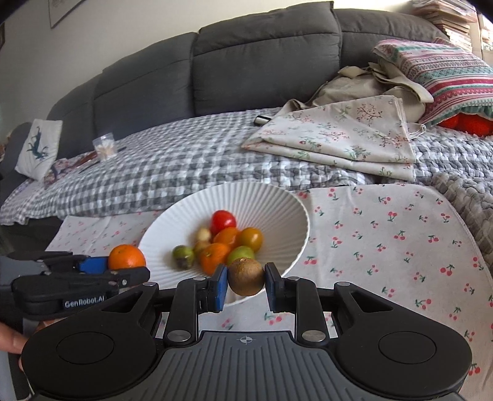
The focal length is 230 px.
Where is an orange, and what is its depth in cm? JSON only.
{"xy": [124, 256], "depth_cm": 20.8}
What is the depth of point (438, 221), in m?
0.218
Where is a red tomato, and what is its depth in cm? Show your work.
Position in the image: (223, 219)
Edge pixels: (210, 225), (233, 215)
Span in the image = sqrt((233 - 210)^2 + (225 - 215)^2) = 25 px
Actual span: about 3.3 cm
Depth = focal length * actual span / span in the image = 230 * 3.3 / 25 = 30.4 cm
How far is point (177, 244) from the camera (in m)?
0.309
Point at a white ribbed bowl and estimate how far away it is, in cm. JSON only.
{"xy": [264, 206], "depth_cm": 31.9}
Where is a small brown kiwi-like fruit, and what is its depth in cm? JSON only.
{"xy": [245, 272], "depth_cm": 12.9}
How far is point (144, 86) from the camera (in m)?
0.842
